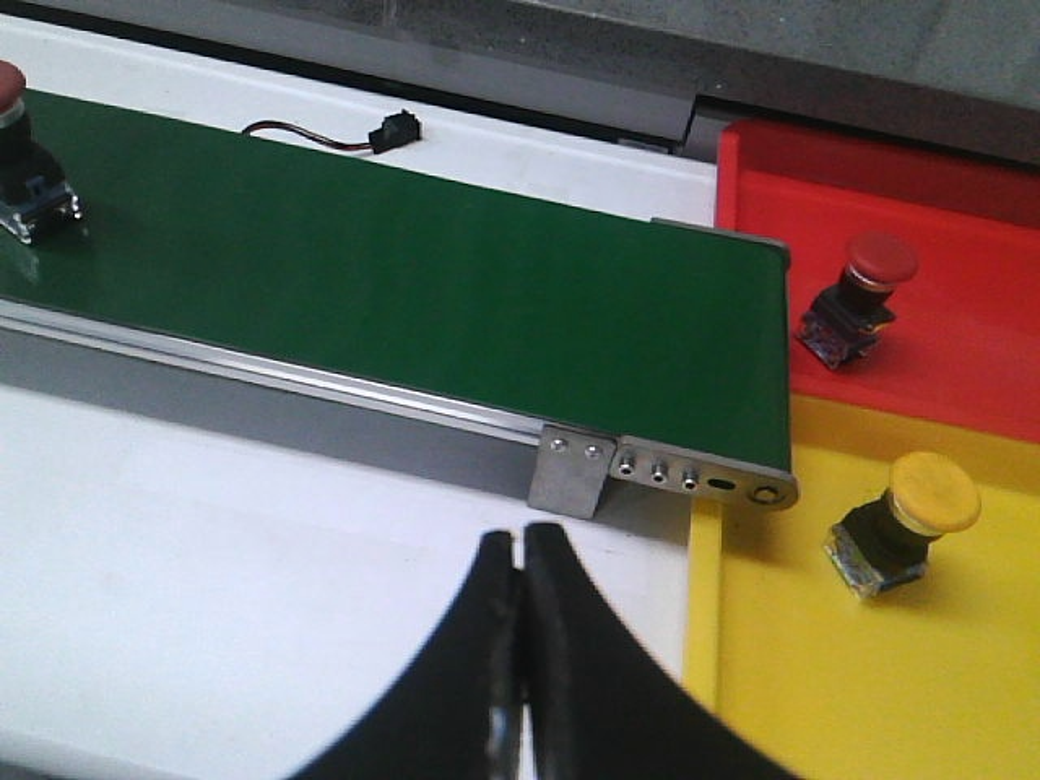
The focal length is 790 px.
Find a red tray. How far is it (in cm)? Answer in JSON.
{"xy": [959, 356], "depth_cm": 48.9}
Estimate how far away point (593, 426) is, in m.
0.35
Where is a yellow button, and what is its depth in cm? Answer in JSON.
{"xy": [936, 499], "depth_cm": 33.7}
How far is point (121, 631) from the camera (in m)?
0.34
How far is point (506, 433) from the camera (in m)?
0.36
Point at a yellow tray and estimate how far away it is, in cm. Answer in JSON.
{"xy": [912, 681], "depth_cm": 35.8}
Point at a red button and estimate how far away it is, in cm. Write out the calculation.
Pixel: (883, 259)
Opposite edges: (849, 259), (917, 259)
Size in pixels = 917 − 849 = 68 px
Actual size ≈ 3.5 cm
Distance = focal length × actual size ÷ size in pixels = 790 × 3.5 ÷ 68 = 40.7 cm
